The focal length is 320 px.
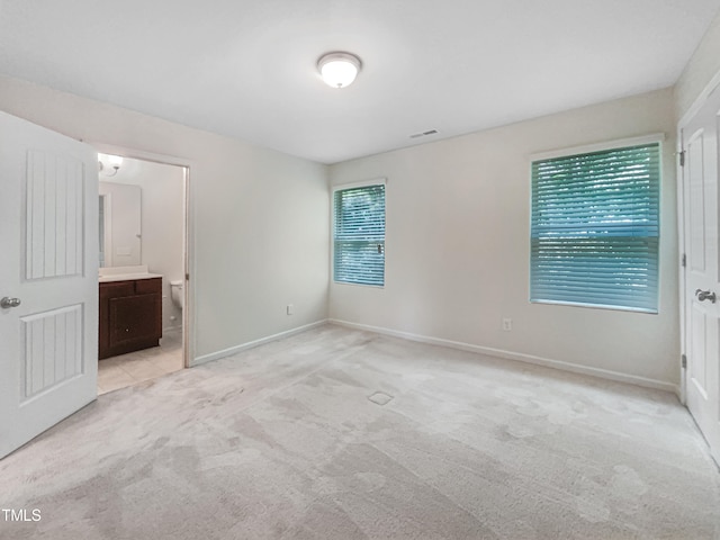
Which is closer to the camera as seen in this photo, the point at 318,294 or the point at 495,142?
the point at 495,142

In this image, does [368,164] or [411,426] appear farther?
[368,164]

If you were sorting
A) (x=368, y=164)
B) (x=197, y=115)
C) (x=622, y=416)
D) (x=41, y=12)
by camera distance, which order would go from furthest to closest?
(x=368, y=164)
(x=197, y=115)
(x=622, y=416)
(x=41, y=12)

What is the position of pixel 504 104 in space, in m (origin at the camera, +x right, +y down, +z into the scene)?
(1.30, -1.49, 2.83)

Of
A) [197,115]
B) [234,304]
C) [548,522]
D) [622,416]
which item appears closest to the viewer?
[548,522]

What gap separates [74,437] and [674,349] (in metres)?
4.50

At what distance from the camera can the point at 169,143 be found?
10.1 feet

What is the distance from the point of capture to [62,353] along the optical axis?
224 cm

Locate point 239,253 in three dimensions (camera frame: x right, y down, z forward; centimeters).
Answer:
(-142, -19, 370)

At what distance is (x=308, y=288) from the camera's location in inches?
184

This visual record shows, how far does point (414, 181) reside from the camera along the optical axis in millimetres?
4055

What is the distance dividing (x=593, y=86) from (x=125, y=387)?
15.3 feet

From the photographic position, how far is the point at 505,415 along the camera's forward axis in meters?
2.28

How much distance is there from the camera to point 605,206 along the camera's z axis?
2850 mm

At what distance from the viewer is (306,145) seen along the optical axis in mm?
3934

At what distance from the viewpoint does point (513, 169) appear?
3.32 meters

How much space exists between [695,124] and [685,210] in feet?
2.03

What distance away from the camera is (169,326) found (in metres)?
4.64

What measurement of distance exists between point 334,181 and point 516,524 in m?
4.42

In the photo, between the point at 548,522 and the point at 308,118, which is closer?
the point at 548,522

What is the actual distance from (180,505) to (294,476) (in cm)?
53

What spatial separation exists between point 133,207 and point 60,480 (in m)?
3.59

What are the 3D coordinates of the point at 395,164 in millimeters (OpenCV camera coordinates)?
(473, -1405, 4215)
